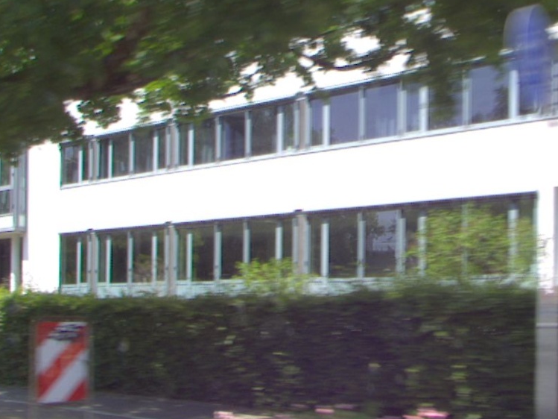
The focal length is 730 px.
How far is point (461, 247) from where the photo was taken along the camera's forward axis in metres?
14.6

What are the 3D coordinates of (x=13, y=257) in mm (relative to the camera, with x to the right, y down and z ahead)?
(-10116, 1859, 29183)

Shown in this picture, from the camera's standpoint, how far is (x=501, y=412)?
7.86 m

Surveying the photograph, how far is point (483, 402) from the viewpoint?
7.97 metres

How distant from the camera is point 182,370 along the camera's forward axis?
11.2 meters

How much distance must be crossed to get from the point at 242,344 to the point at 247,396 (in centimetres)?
73

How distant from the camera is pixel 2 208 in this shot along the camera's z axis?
2908 centimetres

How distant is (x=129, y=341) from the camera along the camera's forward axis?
12.0m

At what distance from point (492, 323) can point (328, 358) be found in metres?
2.39

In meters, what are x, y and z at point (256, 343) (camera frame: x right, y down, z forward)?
(-0.31, 1.80, 10.20)

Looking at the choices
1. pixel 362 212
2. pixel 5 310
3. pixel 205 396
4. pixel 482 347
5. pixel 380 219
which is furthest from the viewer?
pixel 380 219

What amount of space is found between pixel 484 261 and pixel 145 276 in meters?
10.1

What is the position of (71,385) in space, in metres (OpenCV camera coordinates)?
(-2.04, 1.68, 7.31)

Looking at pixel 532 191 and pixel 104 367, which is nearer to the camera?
pixel 104 367

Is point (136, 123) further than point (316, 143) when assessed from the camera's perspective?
No

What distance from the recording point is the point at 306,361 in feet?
32.1

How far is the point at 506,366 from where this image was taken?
786 centimetres

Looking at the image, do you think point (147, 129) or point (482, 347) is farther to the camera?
point (147, 129)

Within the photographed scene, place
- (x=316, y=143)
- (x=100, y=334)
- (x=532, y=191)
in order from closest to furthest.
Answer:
(x=100, y=334), (x=532, y=191), (x=316, y=143)

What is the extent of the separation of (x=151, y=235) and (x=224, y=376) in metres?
19.0

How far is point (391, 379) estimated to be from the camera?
8875 millimetres

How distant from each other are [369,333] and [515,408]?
201 cm

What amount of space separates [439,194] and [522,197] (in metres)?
2.10
